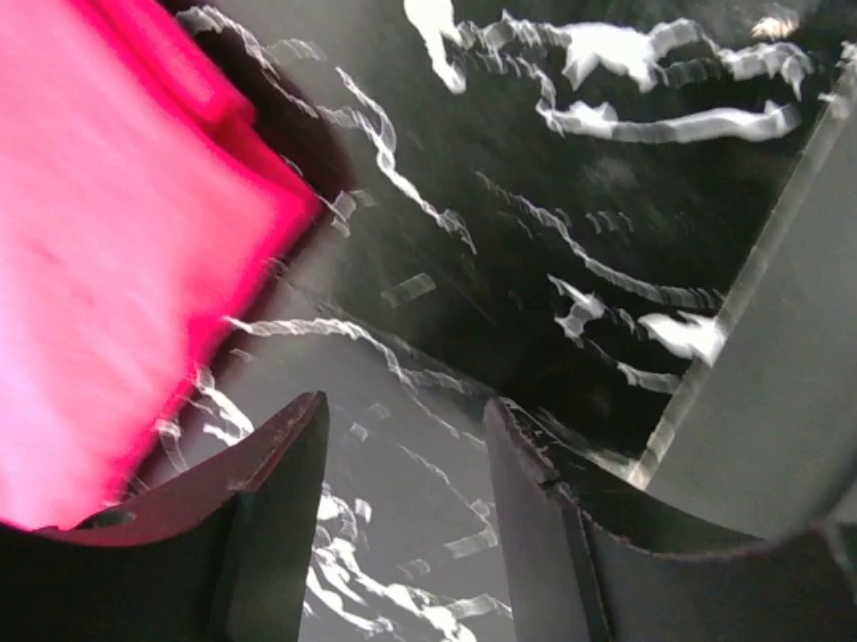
> What is the remaining forward travel for the fingers to reach the pink cloth at (x=100, y=207)? Give it in millimeters.
~52mm
> Left or right of the gripper: the pink cloth at (x=100, y=207)?
left
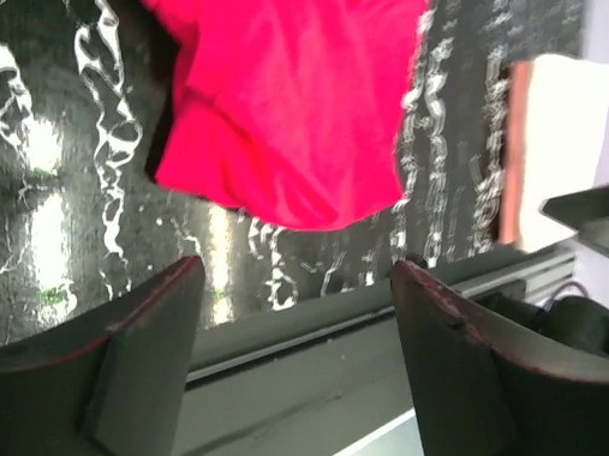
> What is the remaining forward travel for the fingers to reach the pink cloth at (x=292, y=13)? Give it in millimeters.
~205mm
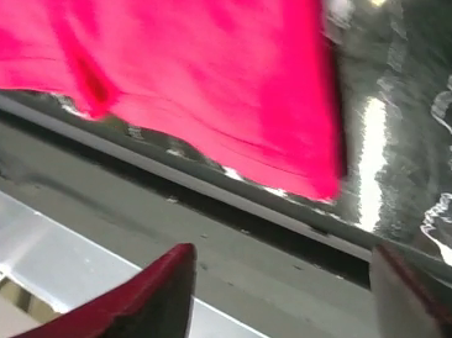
> What is the remaining forward travel for the fingers to reach the pink cloth at (x=163, y=9)? Give it in millimeters.
~66mm
